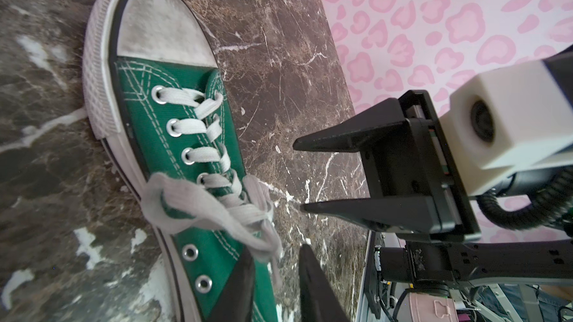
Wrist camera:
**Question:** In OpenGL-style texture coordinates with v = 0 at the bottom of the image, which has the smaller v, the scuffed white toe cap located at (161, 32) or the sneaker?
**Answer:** The sneaker

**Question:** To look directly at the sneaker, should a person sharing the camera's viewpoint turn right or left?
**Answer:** Left

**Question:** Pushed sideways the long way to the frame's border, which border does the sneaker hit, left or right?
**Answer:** Right

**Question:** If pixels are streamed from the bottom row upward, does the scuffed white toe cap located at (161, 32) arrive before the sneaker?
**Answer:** No

